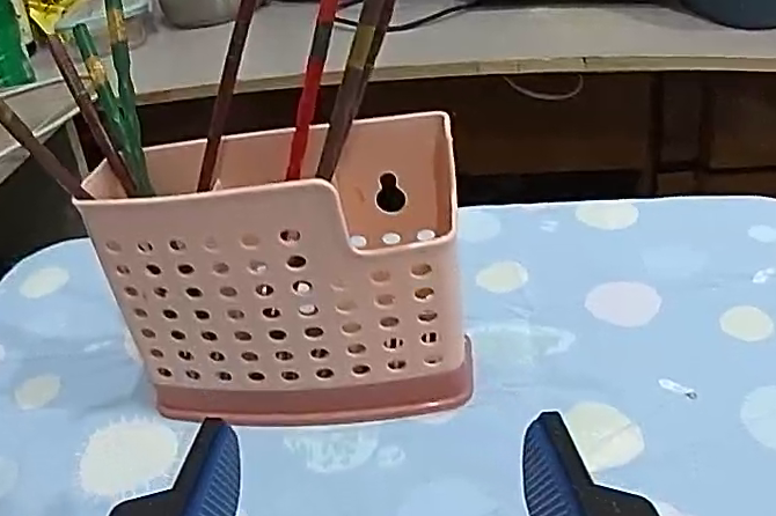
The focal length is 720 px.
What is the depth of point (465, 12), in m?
0.914
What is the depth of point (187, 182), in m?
0.382
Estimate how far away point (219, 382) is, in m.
0.386
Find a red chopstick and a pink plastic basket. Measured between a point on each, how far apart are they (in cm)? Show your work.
Red chopstick: pixel (328, 1), depth ≈ 34.2 cm
Pink plastic basket: pixel (270, 299), depth ≈ 34.6 cm
Offset in the image plane ≈ 15.0 cm
Depth offset = 34.6 - 34.2 = 0.4 cm
Straight-line distance = sqrt(offset in the image plane^2 + depth offset^2) = sqrt(15.0^2 + 0.4^2) = 15.0 cm
